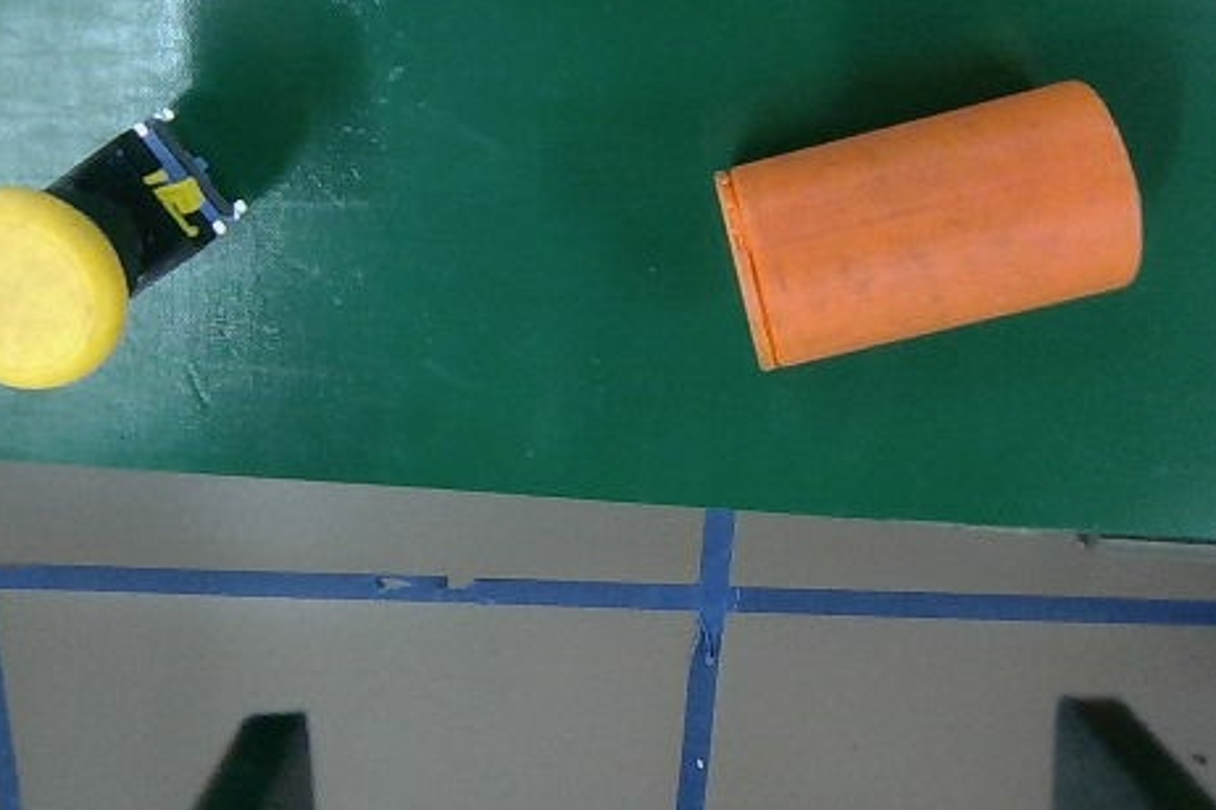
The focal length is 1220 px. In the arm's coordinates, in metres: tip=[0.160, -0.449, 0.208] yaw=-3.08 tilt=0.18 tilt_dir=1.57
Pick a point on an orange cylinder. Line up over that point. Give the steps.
Orange cylinder: pixel (985, 211)
Going straight down, the gripper lands at: (638, 355)
Offset right in the image: about 0.074 m
Offset up in the image: about 0.041 m
Image right, in the arm's axes = (cos(yaw), sin(yaw)) = (cos(-3.08), sin(-3.08)) = (-0.998, -0.062)
Image up, in the arm's axes = (-sin(yaw), cos(yaw)) = (0.062, -0.998)
Move = offset right * image right + offset up * image up = 0.074 * (-0.998, -0.062) + 0.041 * (0.062, -0.998) = (-0.071, -0.046) m
Goal = tip + move = (0.160, -0.449) + (-0.071, -0.046) = (0.089, -0.495) m
Distance to move = sqrt((-0.071)^2 + (-0.046)^2) = 0.085 m
Lined up already (within 0.02 m)? 0.085 >= 0.02, so no
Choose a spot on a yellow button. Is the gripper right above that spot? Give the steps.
Yellow button: pixel (19, 277)
Going straight down, the gripper lands at: (638, 355)
Offset right in the image: about -0.116 m
Offset up in the image: about 0.041 m
Image right, in the arm's axes = (cos(yaw), sin(yaw)) = (cos(-3.08), sin(-3.08)) = (-0.998, -0.062)
Image up, in the arm's axes = (-sin(yaw), cos(yaw)) = (0.062, -0.998)
Move = offset right * image right + offset up * image up = -0.116 * (-0.998, -0.062) + 0.041 * (0.062, -0.998) = (0.118, -0.034) m
Goal = tip + move = (0.160, -0.449) + (0.118, -0.034) = (0.278, -0.483) m
Distance to move = sqrt(0.118^2 + (-0.034)^2) = 0.123 m
Lined up (within 0.02 m)? 0.123 >= 0.02, so no
